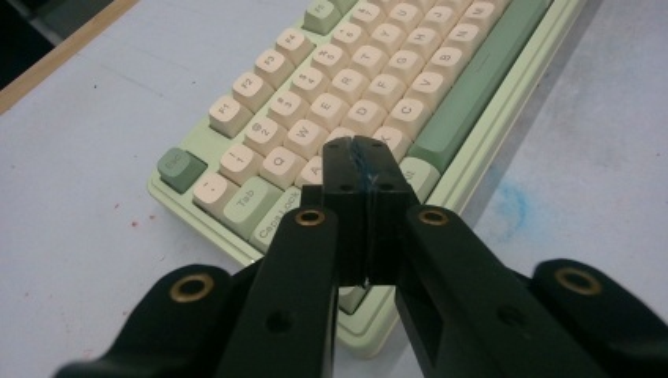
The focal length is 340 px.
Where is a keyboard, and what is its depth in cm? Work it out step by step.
Pixel: (411, 74)
Opposite edges: (158, 163), (545, 67)
Size in the image = √((545 − 158)² + (163 − 67)²) = 399 px
True size ≈ 20.0 cm
Distance = focal length × true size / size in the image = 340 × 20.0 / 399 = 17.0 cm
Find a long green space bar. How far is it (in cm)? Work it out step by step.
Pixel: (435, 147)
Opposite edges: (466, 69), (495, 88)
Size in the image = √((495 − 466)² + (88 − 69)²) = 35 px
True size ≈ 1.6 cm
Distance = focal length × true size / size in the image = 340 × 1.6 / 35 = 15.5 cm
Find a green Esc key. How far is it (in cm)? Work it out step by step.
Pixel: (181, 167)
Opposite edges: (168, 183), (190, 154)
Size in the image = √((190 − 168)² + (183 − 154)²) = 36 px
True size ≈ 1.7 cm
Distance = focal length × true size / size in the image = 340 × 1.7 / 36 = 16.1 cm
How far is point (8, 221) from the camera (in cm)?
23.5
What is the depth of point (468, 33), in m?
0.174
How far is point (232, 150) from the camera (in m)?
0.167
